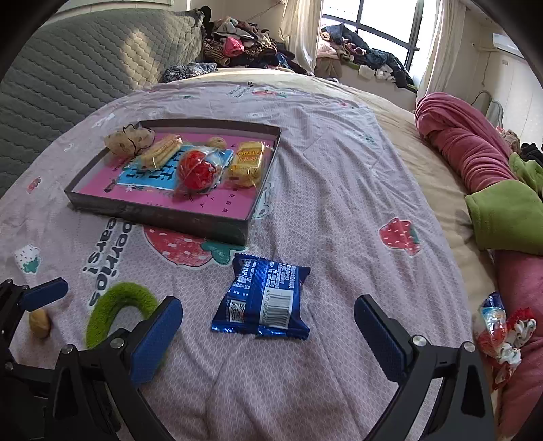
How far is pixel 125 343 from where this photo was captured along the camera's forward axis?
6.3cm

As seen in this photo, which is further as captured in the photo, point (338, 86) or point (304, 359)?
point (338, 86)

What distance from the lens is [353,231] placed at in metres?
0.224

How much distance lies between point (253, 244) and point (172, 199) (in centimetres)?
11.9

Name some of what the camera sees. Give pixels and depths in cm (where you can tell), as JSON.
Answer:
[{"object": "fuzzy green ring", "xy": [115, 305]}, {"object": "dark shallow box", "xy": [160, 219], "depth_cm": 20.0}, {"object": "blue snack packet", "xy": [263, 300], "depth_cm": 14.6}, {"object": "pink strawberry-print sheet", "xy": [339, 170], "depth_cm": 30.3}, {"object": "small walnut", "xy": [40, 324]}]

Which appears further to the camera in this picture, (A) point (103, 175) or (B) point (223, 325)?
(A) point (103, 175)

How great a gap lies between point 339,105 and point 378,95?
2.212 meters

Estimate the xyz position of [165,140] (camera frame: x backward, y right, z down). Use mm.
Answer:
(-274, -163, -153)

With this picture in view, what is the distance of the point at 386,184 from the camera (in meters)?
0.298

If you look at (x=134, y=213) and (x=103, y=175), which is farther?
(x=103, y=175)

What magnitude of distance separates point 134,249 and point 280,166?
22.6 centimetres

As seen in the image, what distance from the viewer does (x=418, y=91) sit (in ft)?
5.132

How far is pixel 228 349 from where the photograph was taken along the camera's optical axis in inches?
5.29

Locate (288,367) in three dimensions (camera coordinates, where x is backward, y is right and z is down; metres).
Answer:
(-0.131, 0.014, 0.095)

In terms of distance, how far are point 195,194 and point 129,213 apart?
0.086 m

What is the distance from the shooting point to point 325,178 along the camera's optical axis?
0.904ft

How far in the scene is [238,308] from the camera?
14.3 cm

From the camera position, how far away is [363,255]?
20.2cm
